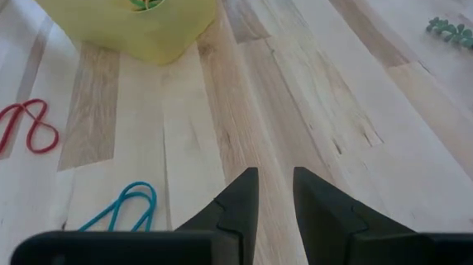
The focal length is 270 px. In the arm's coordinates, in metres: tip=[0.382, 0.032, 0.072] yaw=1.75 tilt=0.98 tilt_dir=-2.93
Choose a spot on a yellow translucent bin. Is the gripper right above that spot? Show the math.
Yellow translucent bin: pixel (88, 6)
Going straight down, the gripper lands at: (273, 236)
Gap right in the picture ≈ -0.178 m
Gap up in the picture ≈ 0.213 m
Picture right, in the arm's axes = (cos(yaw), sin(yaw)) = (cos(1.75), sin(1.75)) = (-0.178, 0.984)
Picture up, in the arm's axes = (-sin(yaw), cos(yaw)) = (-0.984, -0.178)
Move = gap right * picture right + gap up * picture up = -0.178 * (-0.178, 0.984) + 0.213 * (-0.984, -0.178) = (-0.178, -0.213) m
Goal = tip + move = (0.382, 0.032) + (-0.178, -0.213) = (0.204, -0.181) m
Length of the move = sqrt((-0.178)^2 + (-0.213)^2) = 0.278 m
Lined up (within 0.02 m)? 0.278 >= 0.02, so no
